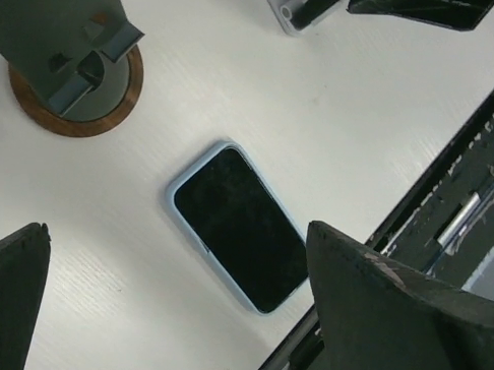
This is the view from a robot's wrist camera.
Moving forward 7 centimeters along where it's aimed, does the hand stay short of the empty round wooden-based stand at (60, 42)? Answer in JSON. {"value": true}
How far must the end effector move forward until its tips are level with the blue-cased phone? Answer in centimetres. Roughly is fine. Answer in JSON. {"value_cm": 12}
